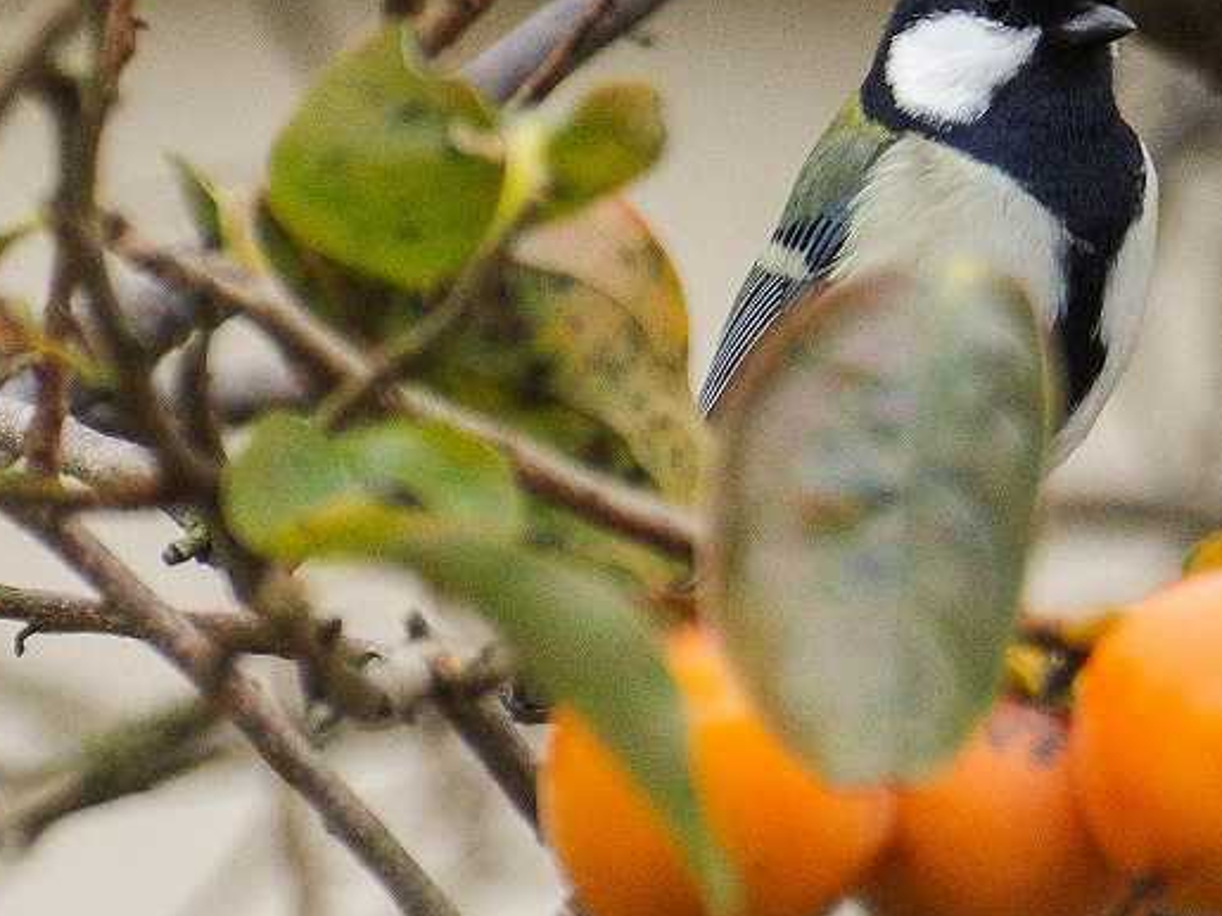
Please determine how far apart the green leaf at <881, 516> and the ripe persimmon at <741, 815> are. [centimeters] Say it as you would aloud.
five centimetres
how wide would u say the green leaf at <881, 516> is
[centimeters] Say it as you would aloud.
four centimetres
Guess the length of the green leaf at <881, 516>. [centimeters] Say it as you would aloud.
seven centimetres
the depth at the ripe persimmon at <741, 815> (centimeters)? Say it as you would aloud.
sixty-three centimetres
